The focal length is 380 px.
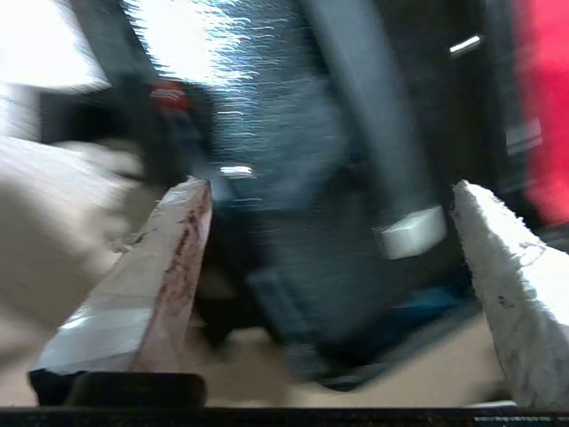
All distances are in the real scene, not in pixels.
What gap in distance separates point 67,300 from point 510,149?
357 mm

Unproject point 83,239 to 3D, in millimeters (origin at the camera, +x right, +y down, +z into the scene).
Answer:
(-161, 21, 316)

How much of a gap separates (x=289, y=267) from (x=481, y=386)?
1.511 feet

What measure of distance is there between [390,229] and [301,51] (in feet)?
0.382

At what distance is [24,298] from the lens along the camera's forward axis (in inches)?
12.33

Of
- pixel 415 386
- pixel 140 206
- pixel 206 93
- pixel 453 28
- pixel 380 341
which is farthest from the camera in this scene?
pixel 415 386

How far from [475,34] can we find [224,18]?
0.482 feet

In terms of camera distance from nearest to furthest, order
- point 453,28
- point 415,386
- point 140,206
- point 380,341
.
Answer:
point 453,28
point 380,341
point 140,206
point 415,386

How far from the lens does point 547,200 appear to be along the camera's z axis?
264mm

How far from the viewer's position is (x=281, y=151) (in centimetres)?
19.7

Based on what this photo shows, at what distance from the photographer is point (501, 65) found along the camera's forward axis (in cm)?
22.8

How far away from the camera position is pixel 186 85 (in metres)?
0.170

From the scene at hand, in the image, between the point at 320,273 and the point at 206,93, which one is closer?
the point at 206,93

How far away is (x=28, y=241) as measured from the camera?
0.304m

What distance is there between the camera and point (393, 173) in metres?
0.197

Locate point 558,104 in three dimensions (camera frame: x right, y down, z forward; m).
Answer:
(0.177, -0.070, 0.238)

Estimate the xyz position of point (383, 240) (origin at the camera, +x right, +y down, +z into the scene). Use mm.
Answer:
(62, 17, 238)

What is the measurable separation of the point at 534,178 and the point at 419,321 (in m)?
0.129

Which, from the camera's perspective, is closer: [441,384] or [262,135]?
[262,135]

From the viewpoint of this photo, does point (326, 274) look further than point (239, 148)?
Yes

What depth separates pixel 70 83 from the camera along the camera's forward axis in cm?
28.9

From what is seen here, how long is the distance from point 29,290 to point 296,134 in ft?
0.852

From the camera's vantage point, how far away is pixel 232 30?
0.567ft
